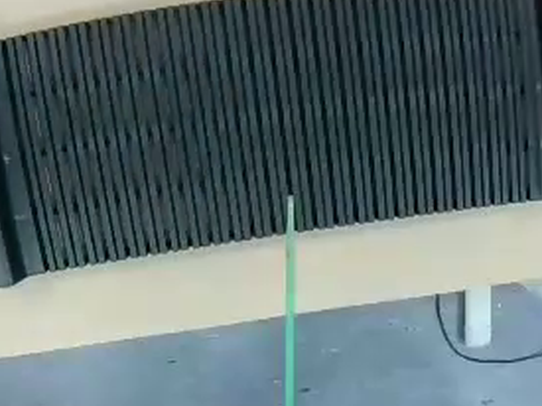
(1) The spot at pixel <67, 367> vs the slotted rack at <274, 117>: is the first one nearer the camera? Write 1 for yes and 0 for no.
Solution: 0
